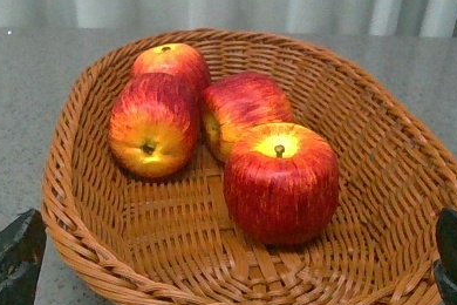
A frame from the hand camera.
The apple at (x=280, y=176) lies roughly 0.150 m from the fingertips.
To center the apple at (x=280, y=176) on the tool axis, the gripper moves 0.039 m right and 0.080 m down.
